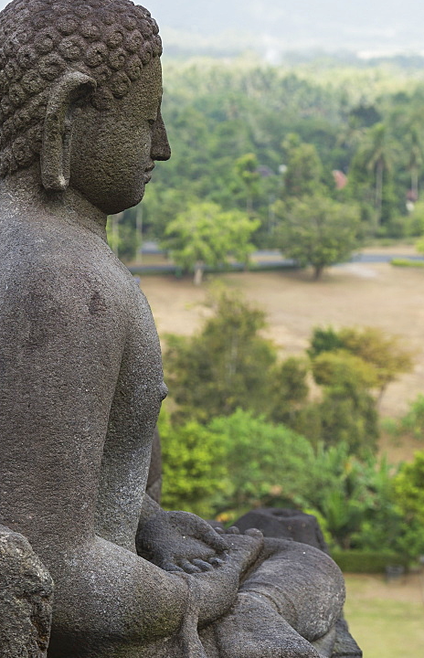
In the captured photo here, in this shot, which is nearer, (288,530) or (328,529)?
(288,530)

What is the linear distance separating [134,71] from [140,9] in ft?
0.83

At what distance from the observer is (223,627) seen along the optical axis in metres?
4.00

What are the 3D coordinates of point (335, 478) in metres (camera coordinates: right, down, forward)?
(2.95, 3.56, 24.65)

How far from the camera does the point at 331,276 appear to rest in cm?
6448

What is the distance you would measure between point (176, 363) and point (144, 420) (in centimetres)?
2757

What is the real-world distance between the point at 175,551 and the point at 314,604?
70 cm

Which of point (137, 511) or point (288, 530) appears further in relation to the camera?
point (288, 530)

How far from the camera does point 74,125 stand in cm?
385

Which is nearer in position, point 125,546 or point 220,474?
point 125,546

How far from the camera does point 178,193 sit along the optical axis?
6512 cm

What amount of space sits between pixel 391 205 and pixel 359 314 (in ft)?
78.5

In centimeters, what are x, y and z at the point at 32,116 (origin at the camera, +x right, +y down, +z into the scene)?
(-65, -77, 378)

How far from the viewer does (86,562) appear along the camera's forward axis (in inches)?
140

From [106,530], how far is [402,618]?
1766cm

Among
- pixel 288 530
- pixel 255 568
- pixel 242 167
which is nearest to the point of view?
pixel 255 568

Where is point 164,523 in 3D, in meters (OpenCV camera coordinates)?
(-0.21, 0.86, 4.60)

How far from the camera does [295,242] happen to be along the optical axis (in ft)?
200

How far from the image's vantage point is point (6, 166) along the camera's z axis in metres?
3.91

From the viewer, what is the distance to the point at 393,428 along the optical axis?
3387cm

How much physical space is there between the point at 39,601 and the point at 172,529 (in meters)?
1.54

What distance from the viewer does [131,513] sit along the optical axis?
4055mm

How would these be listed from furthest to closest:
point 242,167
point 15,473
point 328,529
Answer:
point 242,167 > point 328,529 > point 15,473
